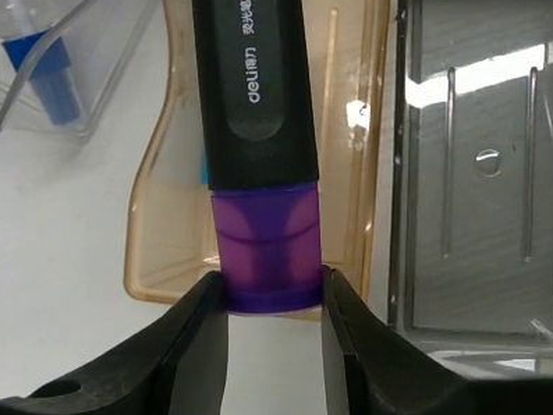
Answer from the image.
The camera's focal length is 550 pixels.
Q1. Tell me how far into the scene the blue-white pen at pixel 21,18 sits, measured from the camera.
A1. 8.6 inches.

Q2. Tell me how far into the scene the black purple-tipped marker at pixel 252,27 sits, measured from the camera.
A2. 5.4 inches.

Q3. Tell me how far into the scene the dark grey box at pixel 509,151 sits, measured from the camera.
A3. 8.6 inches.

Q4. Tell me how far into the scene the tan box at pixel 156,227 sits, measured from the camera.
A4. 7.8 inches.

Q5. Tell me how far into the scene pixel 206,378 sits, measured from the camera.
A5. 4.3 inches.

